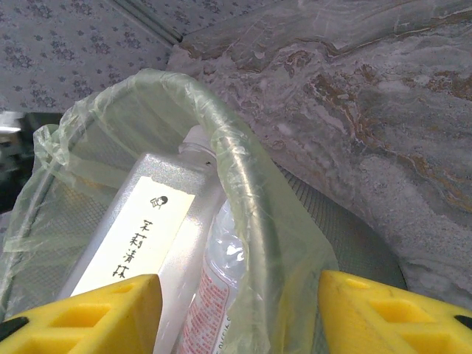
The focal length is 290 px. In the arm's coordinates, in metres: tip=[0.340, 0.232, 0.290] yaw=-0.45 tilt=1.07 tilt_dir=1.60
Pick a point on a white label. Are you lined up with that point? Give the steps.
White label: pixel (136, 243)
Going straight down, the gripper lands at: (417, 301)
Gap right in the picture ~ -0.064 m
Gap up in the picture ~ 0.024 m
Picture right, in the arm's axes = (cos(yaw), sin(yaw)) = (cos(-0.45), sin(-0.45)) = (0.900, -0.435)
Picture up, in the arm's axes = (-sin(yaw), cos(yaw)) = (0.435, 0.900)
Move = gap right * picture right + gap up * picture up = -0.064 * (0.900, -0.435) + 0.024 * (0.435, 0.900) = (-0.047, 0.049) m
Target = tip + move = (0.340, 0.232) + (-0.047, 0.049) = (0.293, 0.281) m
Length of the move = sqrt((-0.047)**2 + 0.049**2) = 0.068 m
Lined up (within 0.02 m)? 0.068 >= 0.02, so no
